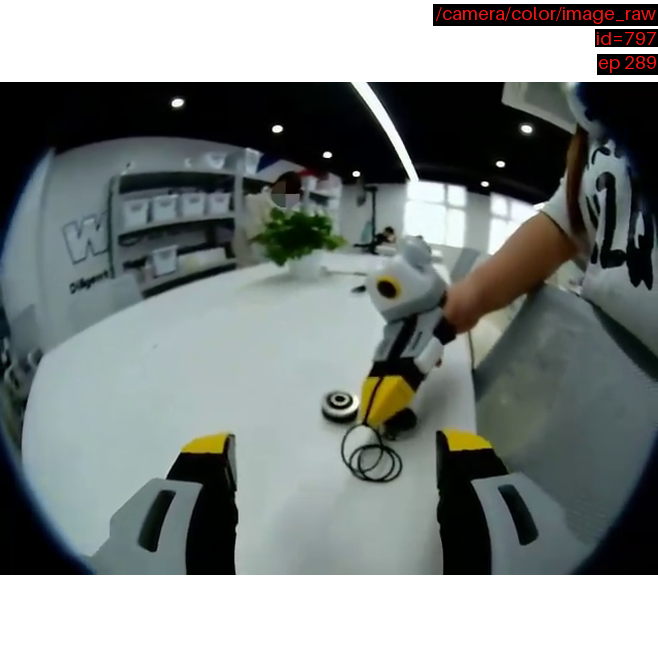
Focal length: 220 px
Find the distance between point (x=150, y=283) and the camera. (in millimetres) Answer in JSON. {"answer_mm": 1481}
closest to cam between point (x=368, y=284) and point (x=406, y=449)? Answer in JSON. {"answer": "point (x=406, y=449)"}
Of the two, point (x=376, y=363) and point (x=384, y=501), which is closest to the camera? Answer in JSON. {"answer": "point (x=384, y=501)"}
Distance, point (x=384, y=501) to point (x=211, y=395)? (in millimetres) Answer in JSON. {"answer_mm": 245}
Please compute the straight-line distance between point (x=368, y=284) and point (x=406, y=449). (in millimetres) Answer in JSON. {"answer_mm": 183}
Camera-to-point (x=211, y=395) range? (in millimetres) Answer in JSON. {"answer_mm": 256}
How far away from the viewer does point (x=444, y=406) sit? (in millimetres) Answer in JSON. {"answer_mm": 243}
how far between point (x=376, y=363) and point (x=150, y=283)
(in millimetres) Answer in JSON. {"answer_mm": 2211}
